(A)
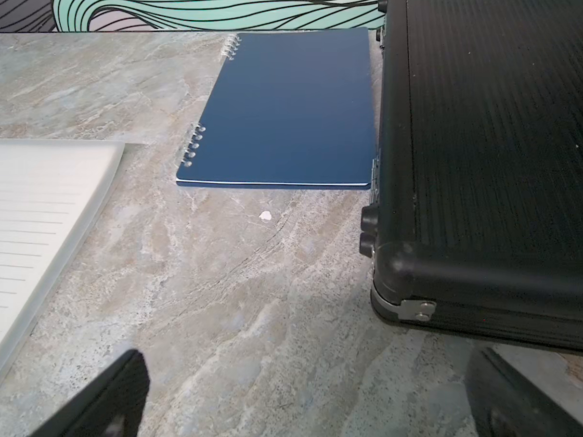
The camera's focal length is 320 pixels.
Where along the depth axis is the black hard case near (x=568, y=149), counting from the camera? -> 16.3 centimeters
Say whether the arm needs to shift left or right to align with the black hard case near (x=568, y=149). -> Right
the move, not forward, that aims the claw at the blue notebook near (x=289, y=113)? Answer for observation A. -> Left 0.9 centimeters, up 1.0 centimeters
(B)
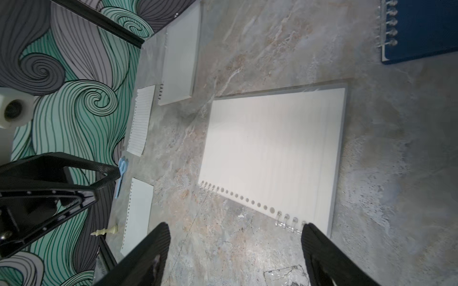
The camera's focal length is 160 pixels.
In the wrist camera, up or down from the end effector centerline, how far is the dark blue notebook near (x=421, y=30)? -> Up 10.7 centimeters
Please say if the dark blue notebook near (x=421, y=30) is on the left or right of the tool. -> Right
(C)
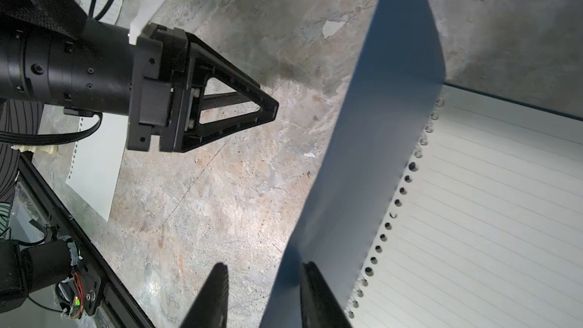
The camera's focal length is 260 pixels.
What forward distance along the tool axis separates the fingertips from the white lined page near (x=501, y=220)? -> 7.0 centimeters
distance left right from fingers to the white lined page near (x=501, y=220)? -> Right 16.6 centimeters
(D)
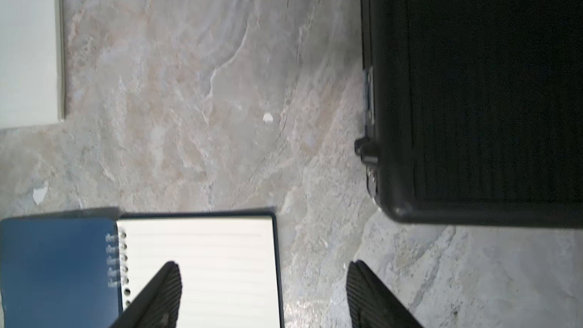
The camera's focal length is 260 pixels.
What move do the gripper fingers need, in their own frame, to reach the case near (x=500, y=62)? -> Right 12.6 centimeters, up 5.7 centimeters, forward 7.4 centimeters
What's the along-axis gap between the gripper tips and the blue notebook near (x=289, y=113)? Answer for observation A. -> 22.7 centimeters
